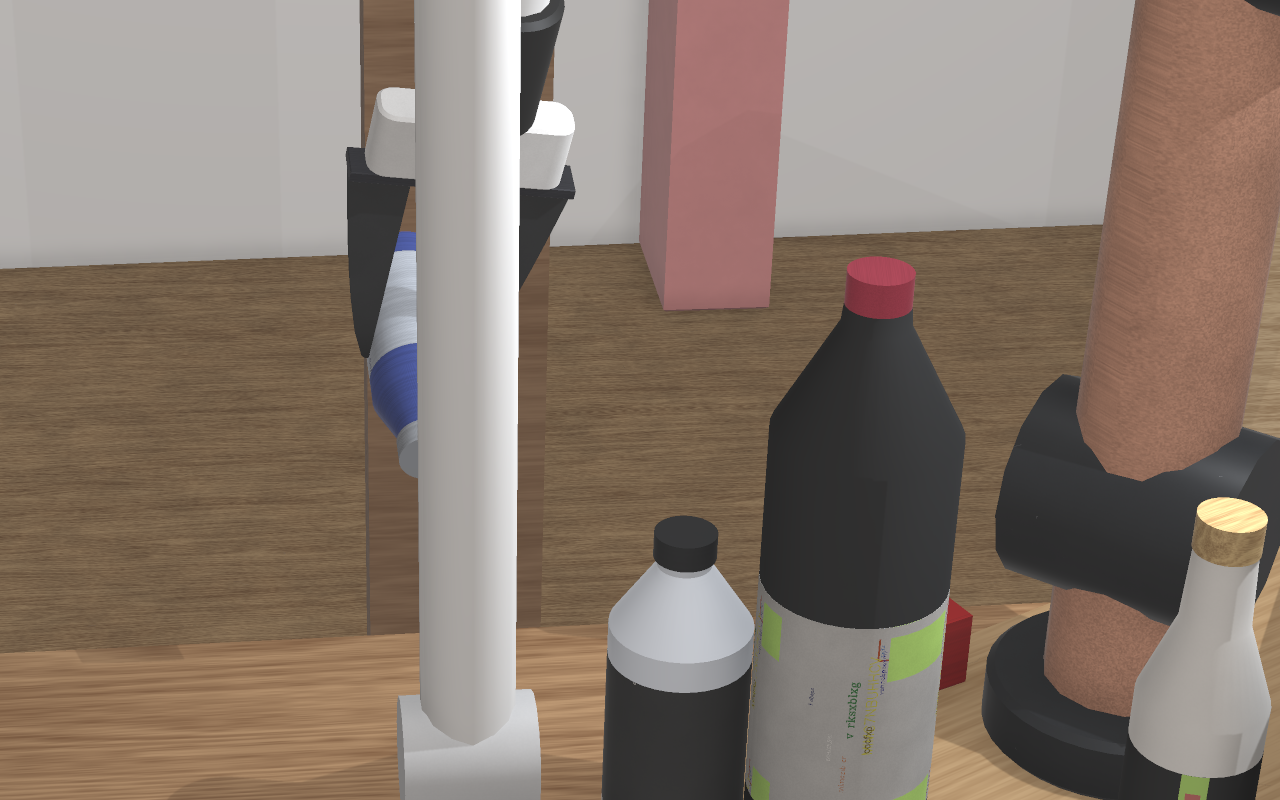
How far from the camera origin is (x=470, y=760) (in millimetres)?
1102

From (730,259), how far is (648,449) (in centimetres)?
44.6

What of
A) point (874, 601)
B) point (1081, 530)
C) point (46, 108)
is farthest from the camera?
point (46, 108)

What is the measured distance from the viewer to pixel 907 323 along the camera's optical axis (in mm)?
1164

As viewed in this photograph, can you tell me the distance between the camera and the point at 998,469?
3.485 meters

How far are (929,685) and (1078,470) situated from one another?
0.485 ft

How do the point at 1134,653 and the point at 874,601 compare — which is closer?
the point at 874,601

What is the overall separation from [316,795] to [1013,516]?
14.67 inches

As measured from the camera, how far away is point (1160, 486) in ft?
4.233

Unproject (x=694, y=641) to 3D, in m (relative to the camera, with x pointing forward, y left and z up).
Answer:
(1.241, -0.025, -0.112)

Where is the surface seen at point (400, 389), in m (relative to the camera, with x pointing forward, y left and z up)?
(1.338, 0.120, 0.005)

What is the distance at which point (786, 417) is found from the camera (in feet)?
3.888

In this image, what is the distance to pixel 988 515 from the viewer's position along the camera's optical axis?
3378 mm

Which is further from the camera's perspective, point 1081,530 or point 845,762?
point 1081,530

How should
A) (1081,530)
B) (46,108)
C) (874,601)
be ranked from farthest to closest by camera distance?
1. (46,108)
2. (1081,530)
3. (874,601)

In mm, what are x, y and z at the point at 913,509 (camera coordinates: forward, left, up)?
(1172, -120, -48)

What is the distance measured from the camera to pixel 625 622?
1.255 m

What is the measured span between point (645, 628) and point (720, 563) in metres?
2.009

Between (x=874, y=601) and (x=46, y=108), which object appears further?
(x=46, y=108)

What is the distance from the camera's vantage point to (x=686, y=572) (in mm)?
1239

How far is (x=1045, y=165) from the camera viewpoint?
13.554ft

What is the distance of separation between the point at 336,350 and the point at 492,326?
2705 mm

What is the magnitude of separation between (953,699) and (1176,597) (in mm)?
173
